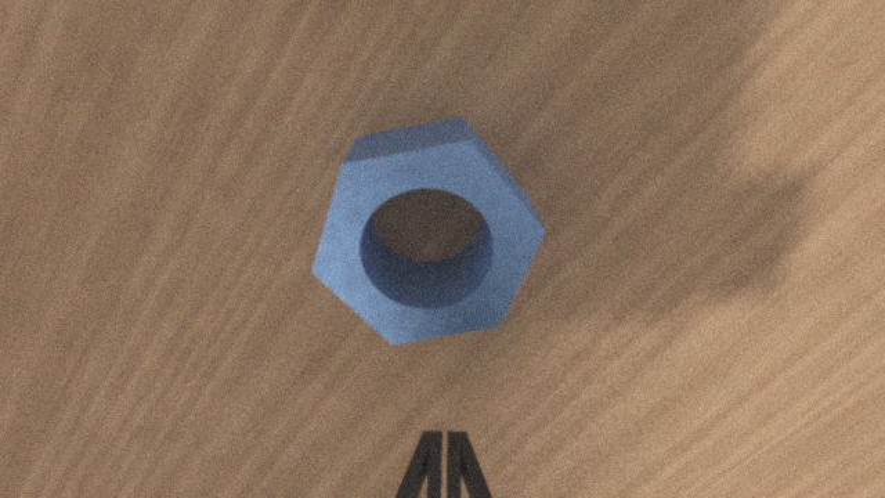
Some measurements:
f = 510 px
Checking alignment with pixel 141,386: does the arm go left or right?
Answer:
Left.
What planar move lines the claw up with the nut at 416,285, no forward motion? Roughly is fine.
Answer:
0 cm left, then 4 cm up.
What is the depth value of the nut at 416,285? Roughly is fine.
Answer:
9 cm.
